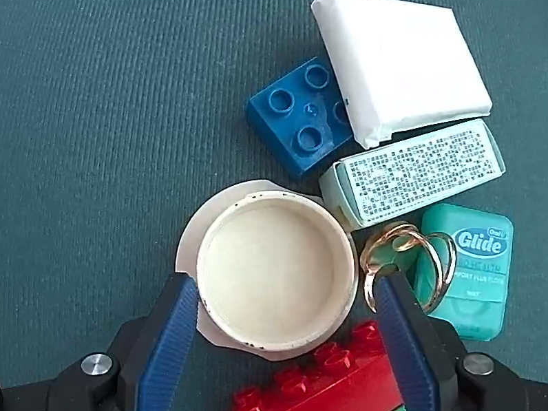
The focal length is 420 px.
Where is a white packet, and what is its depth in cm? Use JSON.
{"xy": [401, 69], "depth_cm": 13.8}
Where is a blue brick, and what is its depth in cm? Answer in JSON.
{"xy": [301, 124], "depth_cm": 14.1}
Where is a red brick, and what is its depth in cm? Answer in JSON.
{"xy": [314, 410], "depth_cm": 11.0}
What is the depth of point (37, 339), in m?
0.129
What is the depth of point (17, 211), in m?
0.138
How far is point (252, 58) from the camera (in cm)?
16.4
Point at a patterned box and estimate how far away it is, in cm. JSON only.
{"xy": [418, 173], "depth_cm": 13.7}
